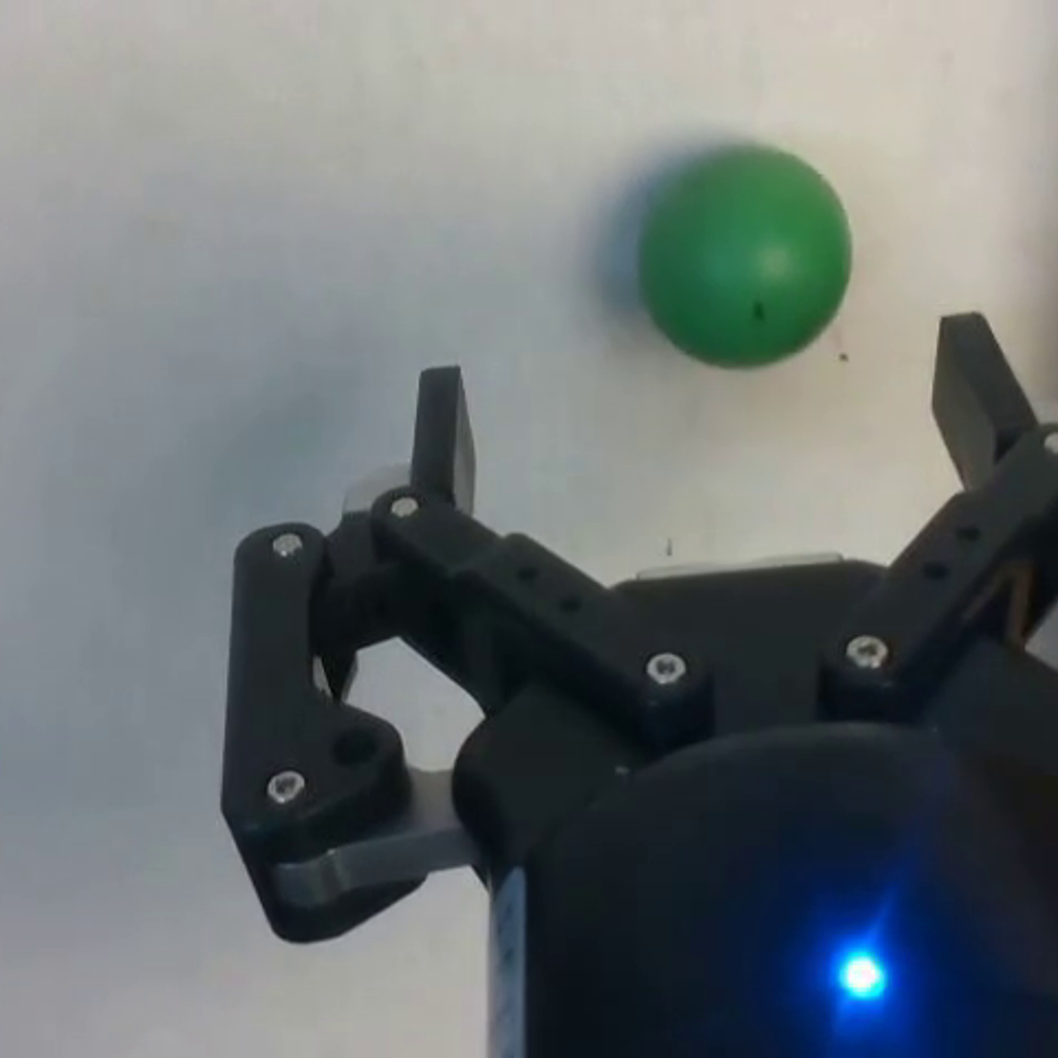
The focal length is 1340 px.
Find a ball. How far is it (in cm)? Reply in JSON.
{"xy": [746, 254], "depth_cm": 25.5}
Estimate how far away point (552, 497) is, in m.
0.336
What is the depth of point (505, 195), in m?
0.287
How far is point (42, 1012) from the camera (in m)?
0.456
